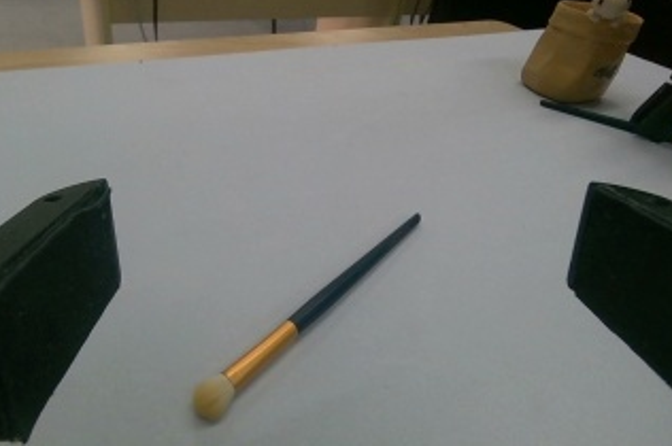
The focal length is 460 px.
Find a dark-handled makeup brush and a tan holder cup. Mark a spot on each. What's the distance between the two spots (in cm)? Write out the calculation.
Dark-handled makeup brush: pixel (215, 391), depth ≈ 15.6 cm
Tan holder cup: pixel (579, 52), depth ≈ 40.4 cm
Difference in the image plane ≈ 33.7 cm
Depth difference = 40.4 − 15.6 = 24.8 cm
Distance = √(difference in the image plane² + depth difference²) = √(33.7² + 24.8²) = 41.8 cm
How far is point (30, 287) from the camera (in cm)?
6.5
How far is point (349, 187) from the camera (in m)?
0.277
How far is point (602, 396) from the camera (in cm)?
18.3
